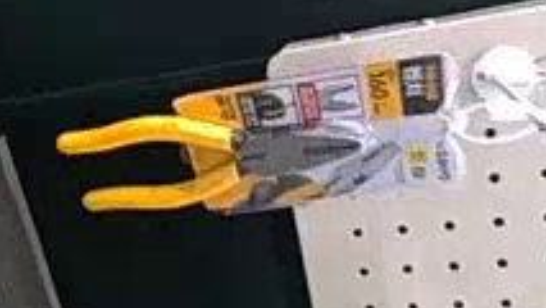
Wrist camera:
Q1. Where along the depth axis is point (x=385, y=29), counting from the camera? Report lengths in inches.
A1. about 13 inches

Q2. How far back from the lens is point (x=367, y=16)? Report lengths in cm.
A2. about 38 centimeters

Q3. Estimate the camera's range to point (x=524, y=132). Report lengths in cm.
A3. about 34 centimeters

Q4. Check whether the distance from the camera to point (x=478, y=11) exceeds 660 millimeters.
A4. no

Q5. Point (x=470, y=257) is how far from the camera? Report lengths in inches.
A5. about 14 inches

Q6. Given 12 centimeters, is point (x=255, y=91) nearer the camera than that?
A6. no

